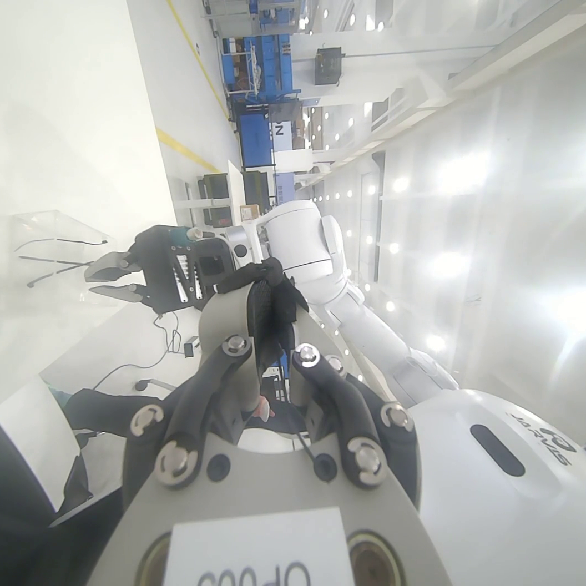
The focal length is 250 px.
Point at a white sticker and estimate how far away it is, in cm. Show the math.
Location: (300, 548)
Edges: (170, 546), (346, 546)
Size in the image = 346 − 170 = 176 px
Physical size ≈ 3.4 cm
Distance = focal length × physical size ÷ size in the image = 250 × 3.4 ÷ 176 = 4.8 cm
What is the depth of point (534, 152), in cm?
348.4
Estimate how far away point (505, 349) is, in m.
3.862
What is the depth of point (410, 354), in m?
0.564
